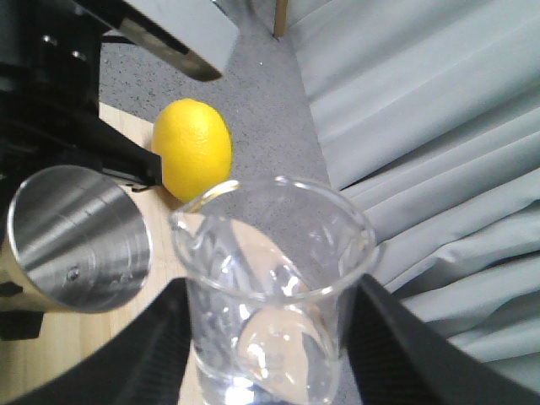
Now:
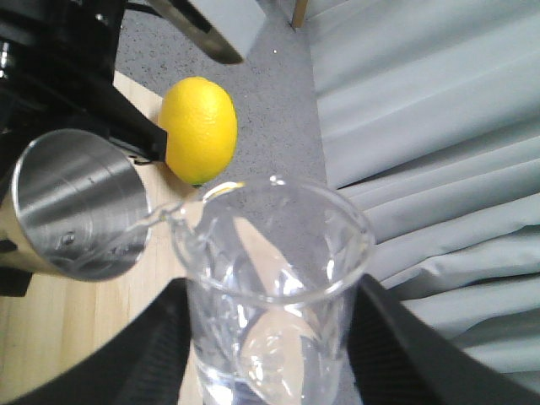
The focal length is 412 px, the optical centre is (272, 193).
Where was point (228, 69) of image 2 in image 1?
[216, 87]
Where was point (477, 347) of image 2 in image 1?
[504, 330]
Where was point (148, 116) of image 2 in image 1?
[142, 143]
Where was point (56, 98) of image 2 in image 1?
[41, 137]
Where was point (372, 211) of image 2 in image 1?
[379, 206]
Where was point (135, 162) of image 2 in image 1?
[132, 190]
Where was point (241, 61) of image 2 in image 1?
[220, 76]
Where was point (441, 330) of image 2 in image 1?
[465, 317]
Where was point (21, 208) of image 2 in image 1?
[20, 250]
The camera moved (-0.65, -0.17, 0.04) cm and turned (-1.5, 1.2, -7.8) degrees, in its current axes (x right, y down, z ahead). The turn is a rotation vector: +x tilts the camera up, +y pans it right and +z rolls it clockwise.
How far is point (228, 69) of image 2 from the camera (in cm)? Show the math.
Match in image 1: (216, 87)
Lens distortion: small
With the camera's turn undone = (216, 87) rotated by (1.5, -1.2, 7.8) degrees = (223, 68)
Parallax in x = 223 - 228 = -5 px, too small to triangulate
Depth: about 51.9 cm
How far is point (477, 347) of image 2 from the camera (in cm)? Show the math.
Match in image 1: (504, 330)
Lens distortion: small
With the camera's turn undone = (504, 330) rotated by (1.5, -1.2, 7.8) degrees = (471, 346)
Parallax in x = 471 - 477 = -6 px, too small to triangulate
Depth: about 50.4 cm
